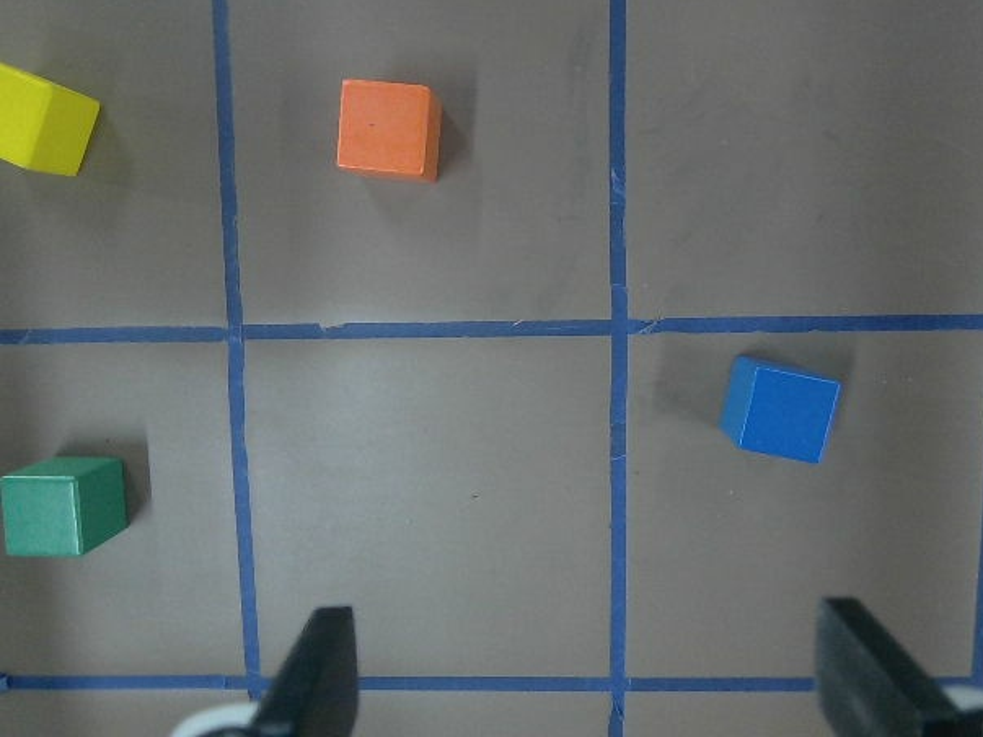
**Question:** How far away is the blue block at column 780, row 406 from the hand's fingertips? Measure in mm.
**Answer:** 299 millimetres in a straight line.

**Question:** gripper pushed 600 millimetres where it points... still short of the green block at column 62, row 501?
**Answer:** nope

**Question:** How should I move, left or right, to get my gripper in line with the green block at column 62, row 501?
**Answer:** Left, as far as I can tell.

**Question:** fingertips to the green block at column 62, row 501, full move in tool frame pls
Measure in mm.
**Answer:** Move 288 millimetres to the left, 67 millimetres down and 283 millimetres forward.

